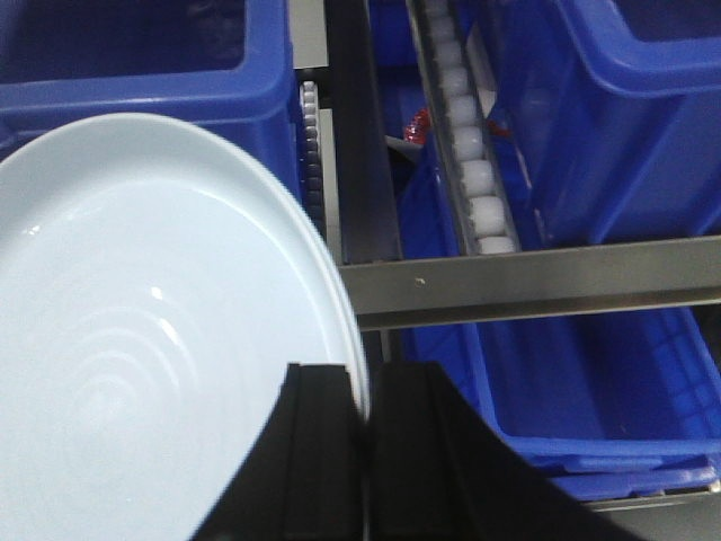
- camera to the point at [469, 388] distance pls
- 0.693 m
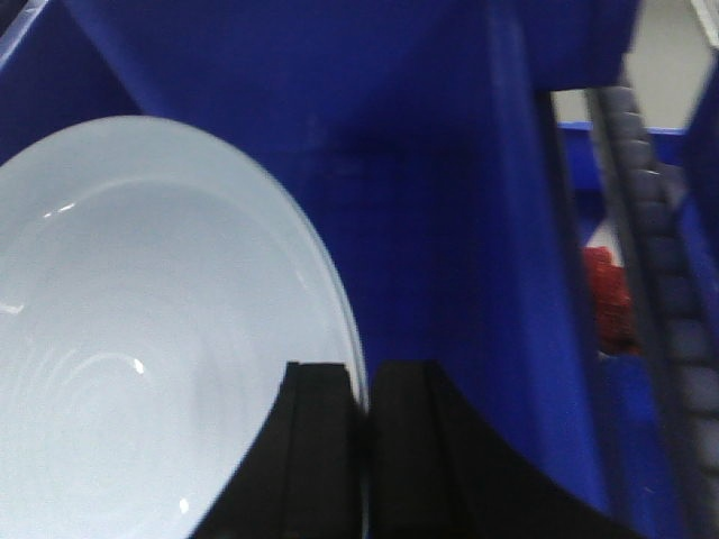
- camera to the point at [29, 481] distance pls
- 0.168 m
